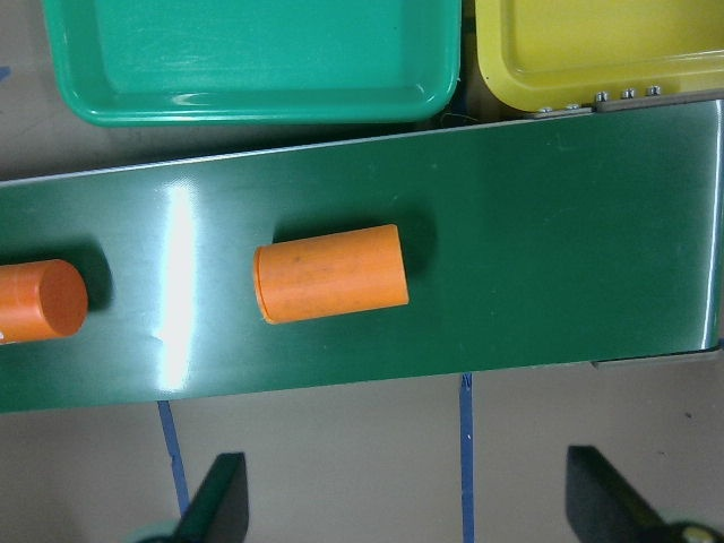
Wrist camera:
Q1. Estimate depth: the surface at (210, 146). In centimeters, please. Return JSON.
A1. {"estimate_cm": 36.2}

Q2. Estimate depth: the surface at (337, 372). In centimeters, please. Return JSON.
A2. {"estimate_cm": 33.3}

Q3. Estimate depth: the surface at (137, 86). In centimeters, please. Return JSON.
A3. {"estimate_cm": 34.9}

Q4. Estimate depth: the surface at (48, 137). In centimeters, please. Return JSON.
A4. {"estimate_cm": 36.3}

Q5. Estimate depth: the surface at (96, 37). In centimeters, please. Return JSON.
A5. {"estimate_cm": 33.8}

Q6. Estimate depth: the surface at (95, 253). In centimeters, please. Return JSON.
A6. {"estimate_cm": 31.6}

